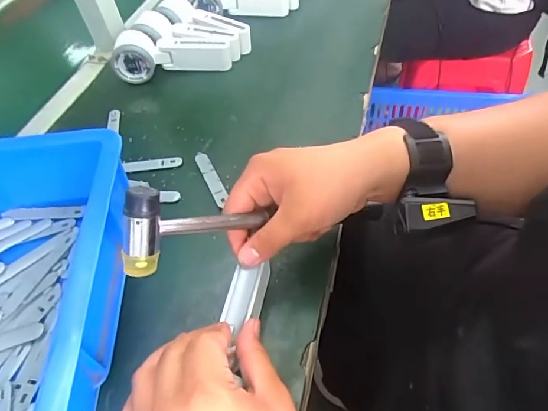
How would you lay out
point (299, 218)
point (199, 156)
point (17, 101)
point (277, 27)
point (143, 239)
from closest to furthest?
point (143, 239) → point (299, 218) → point (199, 156) → point (277, 27) → point (17, 101)

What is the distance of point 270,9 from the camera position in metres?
0.69

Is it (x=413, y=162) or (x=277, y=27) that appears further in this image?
(x=277, y=27)

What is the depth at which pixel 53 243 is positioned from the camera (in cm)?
42.1

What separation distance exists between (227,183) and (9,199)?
23.5 centimetres

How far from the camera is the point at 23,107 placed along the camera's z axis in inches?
46.73

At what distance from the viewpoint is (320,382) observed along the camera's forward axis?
98.7cm

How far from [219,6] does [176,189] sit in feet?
1.21

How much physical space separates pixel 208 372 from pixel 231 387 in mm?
16

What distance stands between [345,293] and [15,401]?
41.0cm

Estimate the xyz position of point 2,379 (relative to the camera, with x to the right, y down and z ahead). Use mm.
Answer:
(-223, 143, 336)

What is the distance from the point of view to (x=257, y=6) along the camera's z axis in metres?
0.68

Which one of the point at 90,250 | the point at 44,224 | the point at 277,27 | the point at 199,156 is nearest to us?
the point at 90,250

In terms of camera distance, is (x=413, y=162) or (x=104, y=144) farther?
(x=104, y=144)

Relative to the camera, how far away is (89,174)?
0.42 m

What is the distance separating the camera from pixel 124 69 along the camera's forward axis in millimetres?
585

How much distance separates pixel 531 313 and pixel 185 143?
0.40 m

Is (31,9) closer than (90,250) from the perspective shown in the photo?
No

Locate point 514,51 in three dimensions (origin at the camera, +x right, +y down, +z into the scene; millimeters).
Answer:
(604, -386, 1030)

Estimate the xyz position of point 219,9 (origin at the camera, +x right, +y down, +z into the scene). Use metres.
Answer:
(-0.089, -0.322, 0.672)

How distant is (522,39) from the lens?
1.01 metres

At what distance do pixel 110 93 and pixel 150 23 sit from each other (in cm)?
11.8

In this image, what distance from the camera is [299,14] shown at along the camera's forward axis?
2.353 feet
